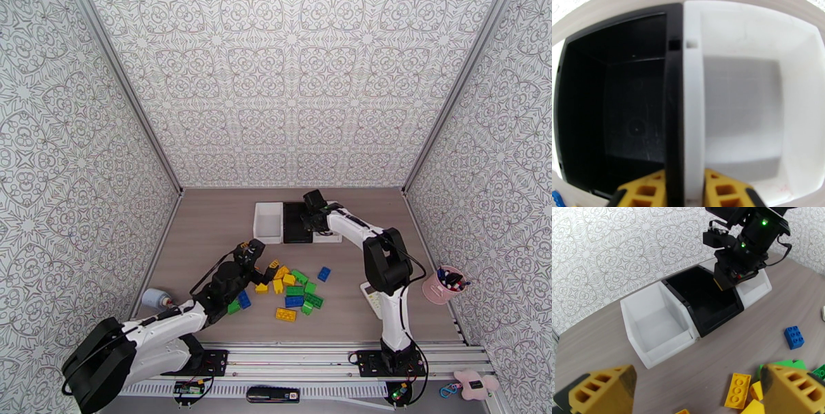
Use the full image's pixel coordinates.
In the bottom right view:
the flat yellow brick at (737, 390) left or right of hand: right
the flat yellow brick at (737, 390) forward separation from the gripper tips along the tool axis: 2.1 inches
